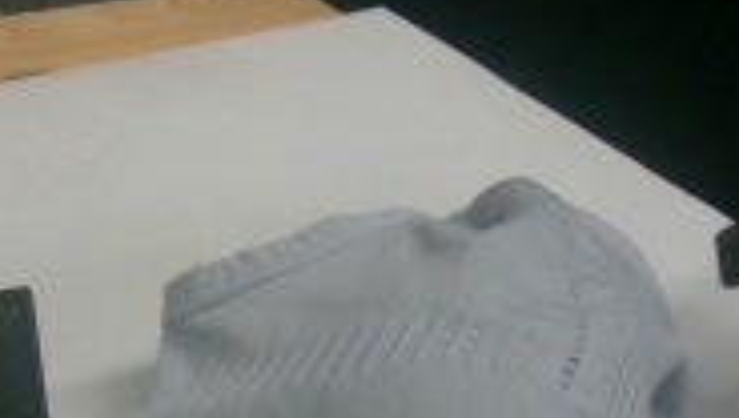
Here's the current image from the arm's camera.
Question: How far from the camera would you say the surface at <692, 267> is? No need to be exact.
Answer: About 18 inches.

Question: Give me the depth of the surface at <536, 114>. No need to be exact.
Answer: About 22 inches.

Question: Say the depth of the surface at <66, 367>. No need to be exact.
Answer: About 12 inches.

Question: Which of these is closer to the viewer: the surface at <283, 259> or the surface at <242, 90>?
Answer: The surface at <283, 259>.

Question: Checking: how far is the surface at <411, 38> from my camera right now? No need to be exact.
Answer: About 23 inches.

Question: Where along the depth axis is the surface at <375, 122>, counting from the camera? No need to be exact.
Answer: About 19 inches.

